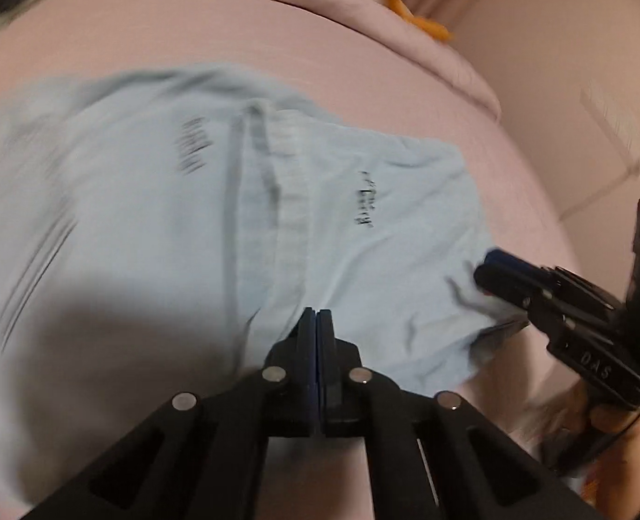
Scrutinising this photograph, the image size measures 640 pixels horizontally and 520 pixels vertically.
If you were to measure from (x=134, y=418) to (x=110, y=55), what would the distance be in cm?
23.4

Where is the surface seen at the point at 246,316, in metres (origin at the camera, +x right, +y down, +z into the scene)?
(-0.030, 0.023, 0.114)

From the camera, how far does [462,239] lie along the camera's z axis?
0.690ft

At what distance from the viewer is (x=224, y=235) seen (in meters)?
0.124

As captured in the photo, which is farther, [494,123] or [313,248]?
[494,123]

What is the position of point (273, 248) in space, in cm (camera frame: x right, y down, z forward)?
(-2.1, -0.5, 13.1)

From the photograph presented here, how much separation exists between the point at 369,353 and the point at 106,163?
0.159m

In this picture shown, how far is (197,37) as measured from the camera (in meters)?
0.191

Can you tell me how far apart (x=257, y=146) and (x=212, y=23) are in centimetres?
22.3

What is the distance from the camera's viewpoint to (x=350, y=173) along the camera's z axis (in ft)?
0.595

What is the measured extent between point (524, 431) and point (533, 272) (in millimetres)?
156

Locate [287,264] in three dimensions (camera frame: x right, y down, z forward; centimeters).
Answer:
(-1.5, 0.2, 13.0)

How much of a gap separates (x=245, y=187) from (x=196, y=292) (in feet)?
0.197

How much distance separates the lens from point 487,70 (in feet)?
3.300

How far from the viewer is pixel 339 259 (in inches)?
5.93

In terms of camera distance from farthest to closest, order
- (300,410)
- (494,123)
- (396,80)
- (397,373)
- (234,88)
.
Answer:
(494,123) > (396,80) > (234,88) > (397,373) > (300,410)

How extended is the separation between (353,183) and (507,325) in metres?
0.152

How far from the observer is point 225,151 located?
142 mm

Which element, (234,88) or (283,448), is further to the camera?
(234,88)

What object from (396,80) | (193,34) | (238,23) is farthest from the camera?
(396,80)

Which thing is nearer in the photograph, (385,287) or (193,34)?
(385,287)

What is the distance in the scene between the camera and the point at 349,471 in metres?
0.102

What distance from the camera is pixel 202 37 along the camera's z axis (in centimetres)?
19.4
